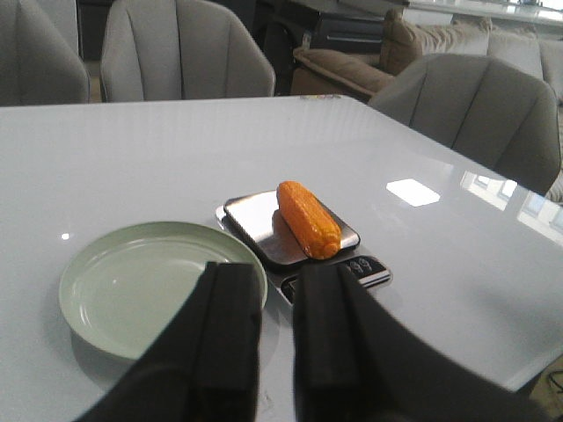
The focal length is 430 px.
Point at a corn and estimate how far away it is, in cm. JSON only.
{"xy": [315, 229], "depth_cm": 47.7}
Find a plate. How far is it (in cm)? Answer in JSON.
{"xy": [124, 287], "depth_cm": 43.6}
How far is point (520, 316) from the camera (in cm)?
52.1
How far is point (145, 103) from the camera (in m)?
0.90
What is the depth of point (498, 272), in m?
0.59
